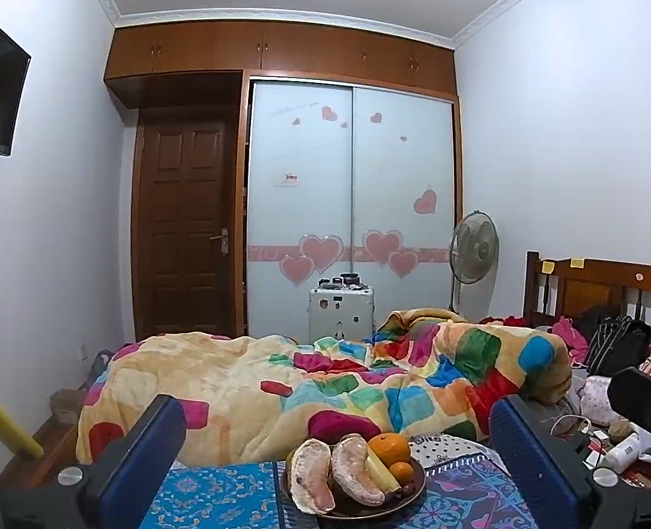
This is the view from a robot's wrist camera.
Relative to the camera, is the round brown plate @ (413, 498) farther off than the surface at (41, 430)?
No.

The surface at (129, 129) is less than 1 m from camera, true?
No.

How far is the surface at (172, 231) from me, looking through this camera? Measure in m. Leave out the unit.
2.757

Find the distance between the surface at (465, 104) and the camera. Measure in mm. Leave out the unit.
2380

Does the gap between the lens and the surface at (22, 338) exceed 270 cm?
No.

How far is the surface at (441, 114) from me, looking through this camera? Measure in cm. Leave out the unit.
247.0

